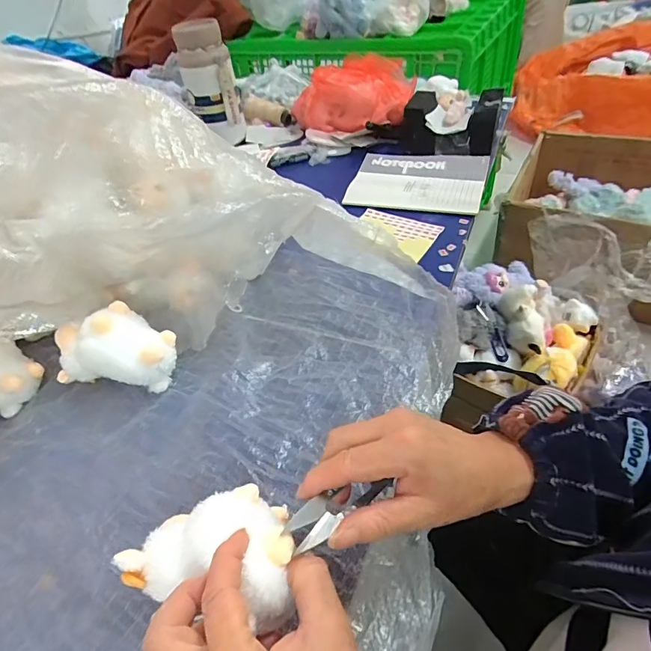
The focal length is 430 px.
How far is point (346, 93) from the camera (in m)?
0.75
